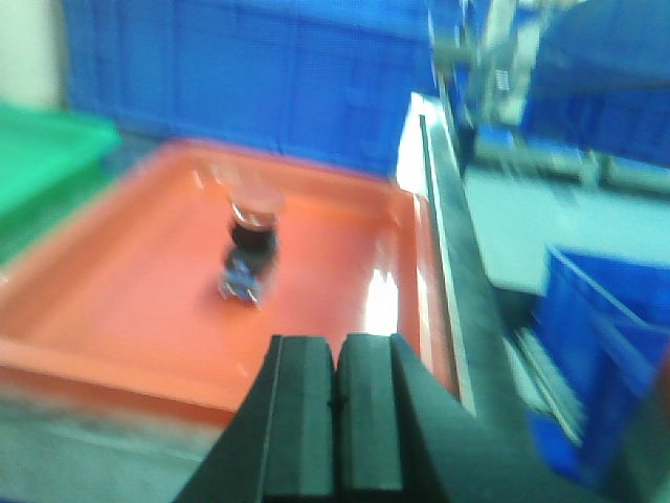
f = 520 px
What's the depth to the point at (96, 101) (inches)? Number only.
24.6
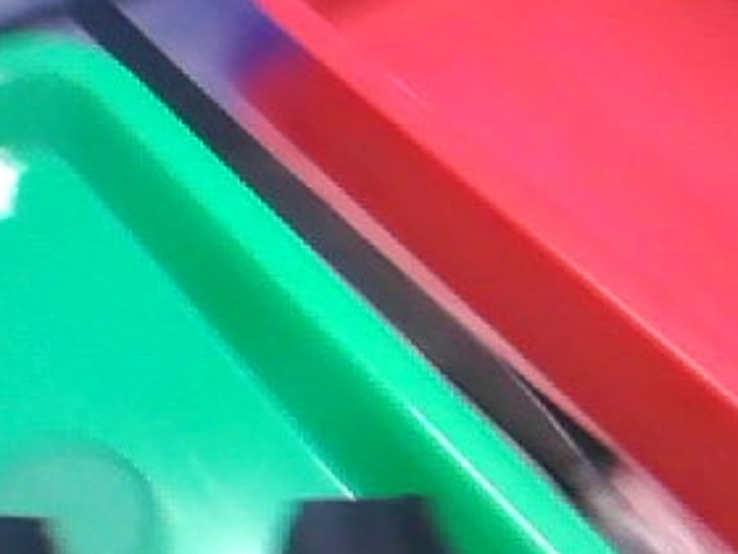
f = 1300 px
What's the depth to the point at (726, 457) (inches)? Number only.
13.1
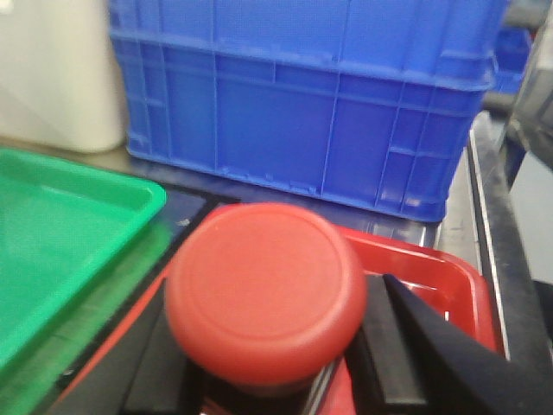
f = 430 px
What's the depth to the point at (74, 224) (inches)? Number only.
17.8
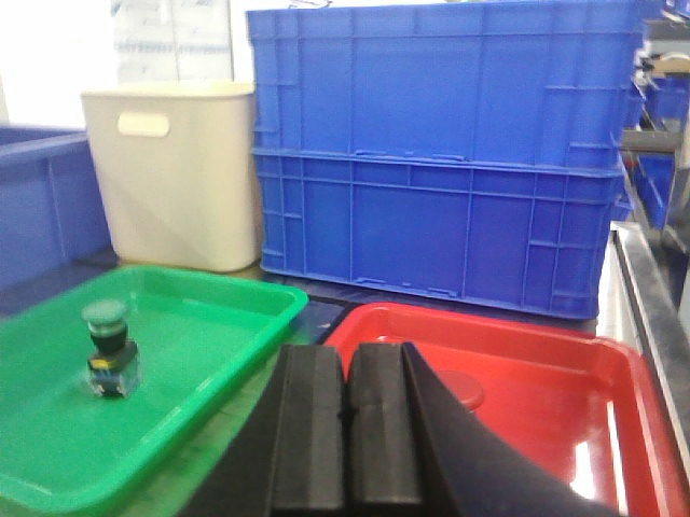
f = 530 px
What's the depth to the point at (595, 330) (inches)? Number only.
21.7
